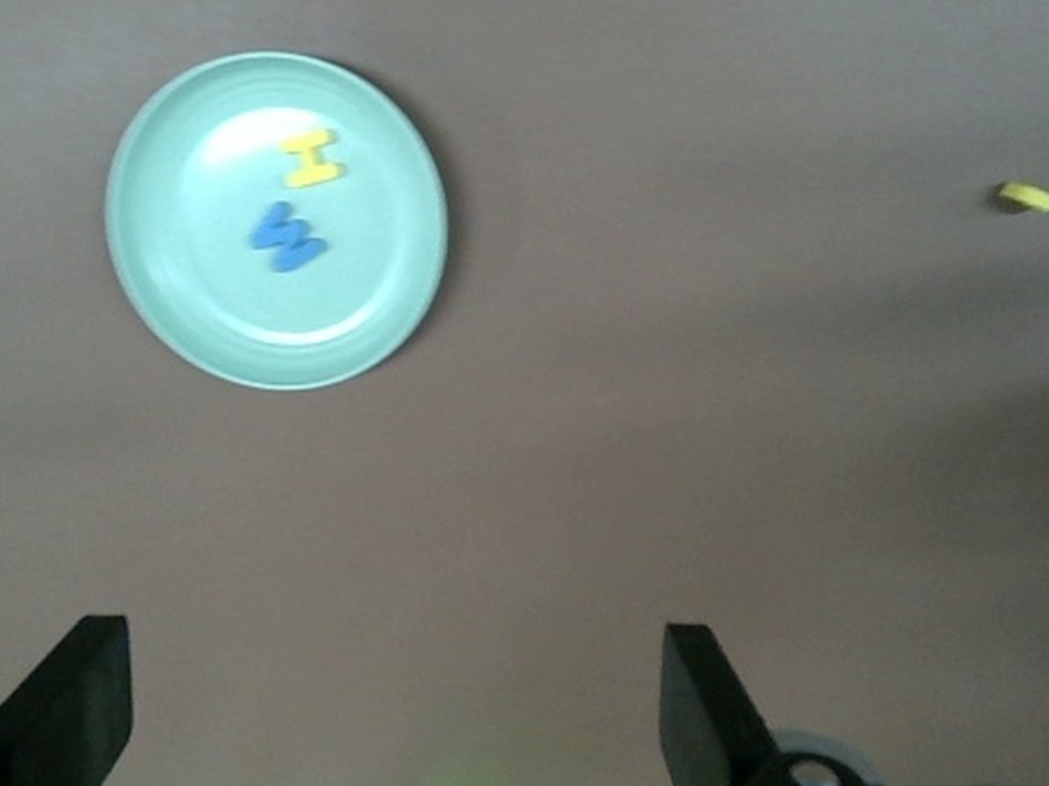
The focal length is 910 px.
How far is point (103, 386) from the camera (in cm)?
59.0
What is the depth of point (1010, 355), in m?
0.549
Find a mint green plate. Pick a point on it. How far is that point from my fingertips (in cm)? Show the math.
Where the fingertips would meet: at (398, 669), depth ~ 16.4 cm
Mint green plate: at (285, 283), depth ~ 55.7 cm
Ahead = object depth - fingertip depth = 55.7 - 16.4 = 39.3 cm
Right of the fingertips ~ -9.4 cm
Down from the fingertips ~ -8.9 cm
Total distance = sqrt(ahead**2 + right**2 + down**2) = sqrt(39.3**2 + (-9.4)**2 + (-8.9)**2) = 41.4 cm
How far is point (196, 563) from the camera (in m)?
0.620
